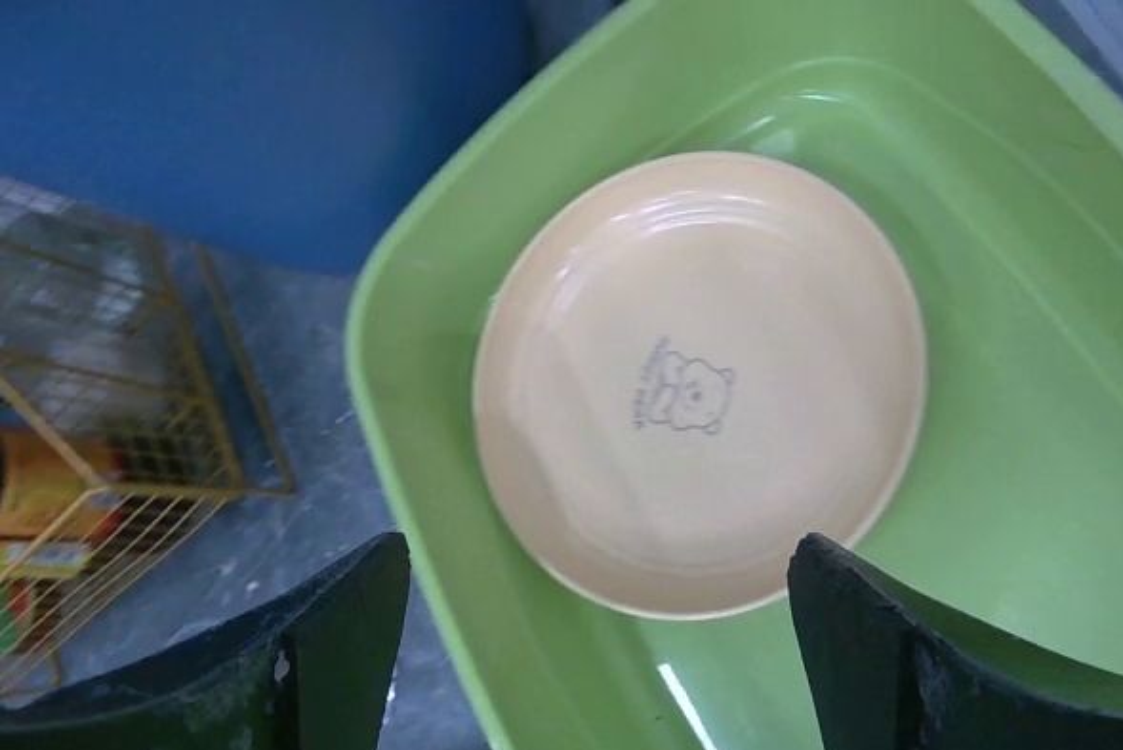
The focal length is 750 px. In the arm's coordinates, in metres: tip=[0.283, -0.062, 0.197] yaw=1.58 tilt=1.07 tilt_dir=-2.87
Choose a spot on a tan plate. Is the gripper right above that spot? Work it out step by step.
Tan plate: pixel (700, 367)
Spot straight below the gripper: (783, 552)
Offset right in the image: about -0.032 m
Offset up in the image: about 0.082 m
Image right, in the arm's axes = (cos(yaw), sin(yaw)) = (cos(1.58), sin(1.58)) = (-0.009, 1.000)
Image up, in the arm's axes = (-sin(yaw), cos(yaw)) = (-1.000, -0.009)
Move = offset right * image right + offset up * image up = -0.032 * (-0.009, 1.000) + 0.082 * (-1.000, -0.009) = (-0.082, -0.033) m
Goal = tip + move = (0.283, -0.062) + (-0.082, -0.033) = (0.201, -0.095) m
Length of the move = sqrt((-0.082)^2 + (-0.033)^2) = 0.088 m
Lined up (within 0.02 m)? 0.088 >= 0.02, so no
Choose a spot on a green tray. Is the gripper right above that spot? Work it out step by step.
Green tray: pixel (1057, 239)
Spot straight below the gripper: (783, 552)
Offset right in the image: about 0.107 m
Offset up in the image: about 0.111 m
Image right, in the arm's axes = (cos(yaw), sin(yaw)) = (cos(1.58), sin(1.58)) = (-0.009, 1.000)
Image up, in the arm's axes = (-sin(yaw), cos(yaw)) = (-1.000, -0.009)
Move = offset right * image right + offset up * image up = 0.107 * (-0.009, 1.000) + 0.111 * (-1.000, -0.009) = (-0.112, 0.106) m
Goal = tip + move = (0.283, -0.062) + (-0.112, 0.106) = (0.171, 0.044) m
Length of the move = sqrt((-0.112)^2 + 0.106^2) = 0.154 m
Lined up (within 0.02 m)? 0.154 >= 0.02, so no
